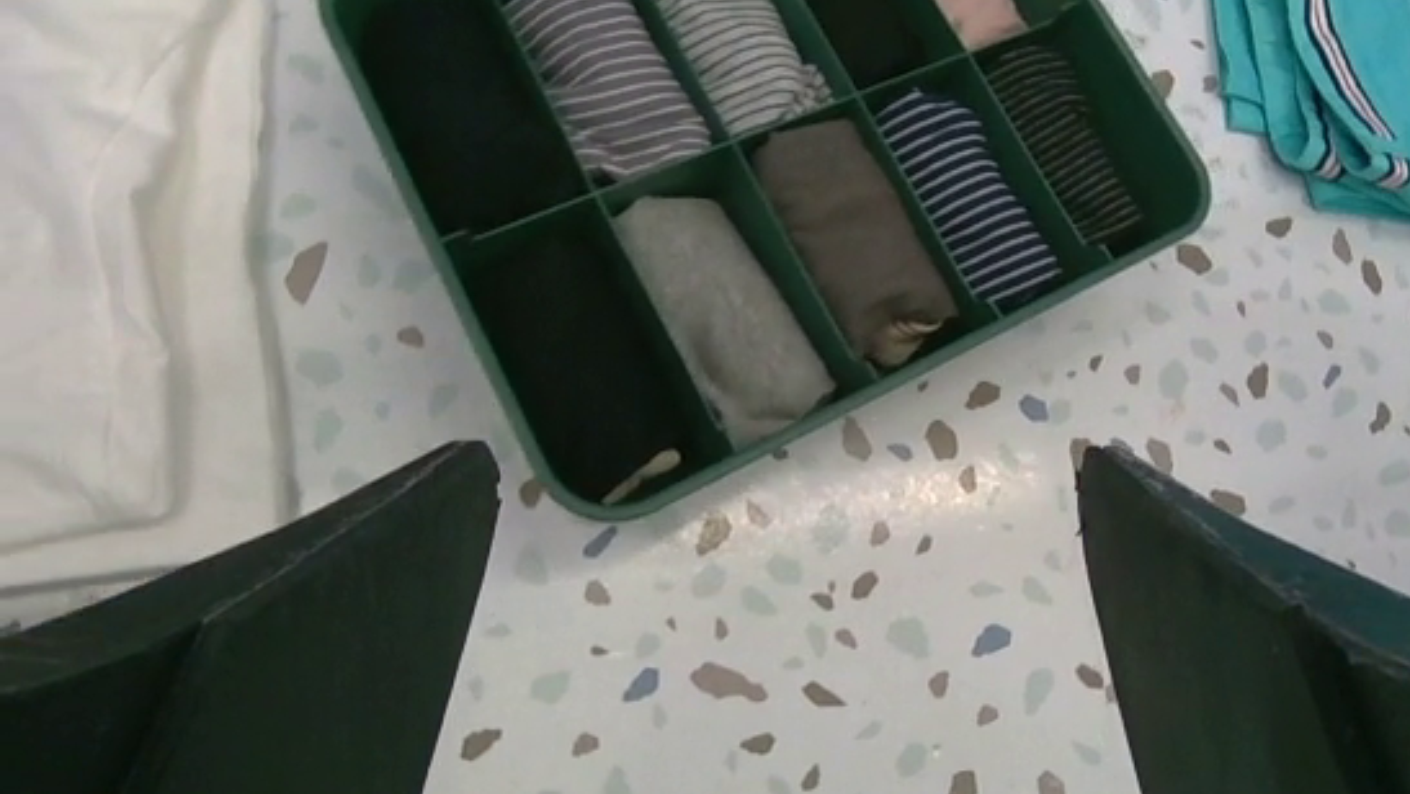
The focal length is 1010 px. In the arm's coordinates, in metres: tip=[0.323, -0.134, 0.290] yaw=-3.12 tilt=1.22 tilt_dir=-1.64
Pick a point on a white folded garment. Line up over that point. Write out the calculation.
White folded garment: pixel (130, 194)
Spot straight below the gripper: (647, 612)
Gap right in the image: about -0.205 m
Gap up in the image: about 0.146 m
Image right, in the arm's axes = (cos(yaw), sin(yaw)) = (cos(-3.12), sin(-3.12)) = (-1.000, -0.022)
Image up, in the arm's axes = (-sin(yaw), cos(yaw)) = (0.022, -1.000)
Move = gap right * image right + gap up * image up = -0.205 * (-1.000, -0.022) + 0.146 * (0.022, -1.000) = (0.208, -0.141) m
Goal = tip + move = (0.323, -0.134) + (0.208, -0.141) = (0.531, -0.275) m
Distance to move = sqrt(0.208^2 + (-0.141)^2) = 0.251 m
Lined up already (within 0.02 m)? 0.251 >= 0.02, so no
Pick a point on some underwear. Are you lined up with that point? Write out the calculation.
Underwear: pixel (581, 359)
Spot straight below the gripper: (647, 612)
Gap right in the image: about -0.033 m
Gap up in the image: about 0.086 m
Image right, in the arm's axes = (cos(yaw), sin(yaw)) = (cos(-3.12), sin(-3.12)) = (-1.000, -0.022)
Image up, in the arm's axes = (-sin(yaw), cos(yaw)) = (0.022, -1.000)
Move = gap right * image right + gap up * image up = -0.033 * (-1.000, -0.022) + 0.086 * (0.022, -1.000) = (0.035, -0.085) m
Goal = tip + move = (0.323, -0.134) + (0.035, -0.085) = (0.358, -0.219) m
Distance to move = sqrt(0.035^2 + (-0.085)^2) = 0.092 m
Lined up (within 0.02 m)? 0.092 >= 0.02, so no
